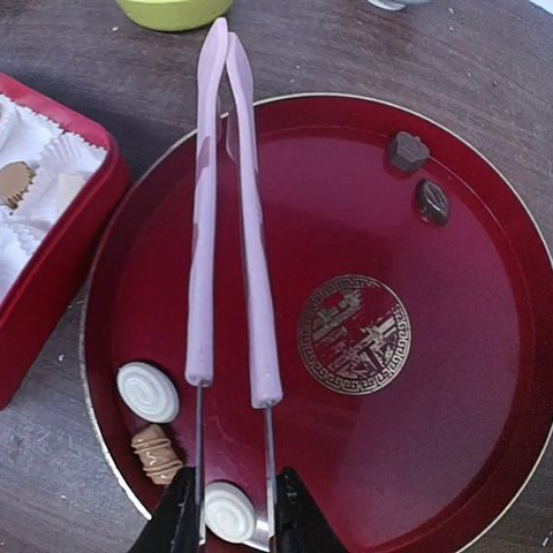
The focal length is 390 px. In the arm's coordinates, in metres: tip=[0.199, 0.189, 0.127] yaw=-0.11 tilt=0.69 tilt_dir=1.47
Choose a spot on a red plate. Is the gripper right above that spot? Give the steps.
Red plate: pixel (413, 463)
Spot straight below the gripper: (238, 430)
Offset right in the image ≈ 0.104 m
Offset up in the image ≈ -0.029 m
Image right, in the arm's axes = (cos(yaw), sin(yaw)) = (cos(-0.11), sin(-0.11)) = (0.994, -0.110)
Image up, in the arm's axes = (-sin(yaw), cos(yaw)) = (0.110, 0.994)
Move = offset right × image right + offset up × image up = 0.104 × (0.994, -0.110) + (-0.029) × (0.110, 0.994) = (0.100, -0.040) m
Goal = tip + move = (0.199, 0.189) + (0.100, -0.040) = (0.299, 0.149) m
Length of the move = √(0.100² + (-0.040)²) = 0.108 m
Lined up (within 0.02 m)? 0.108 ≥ 0.02, so no
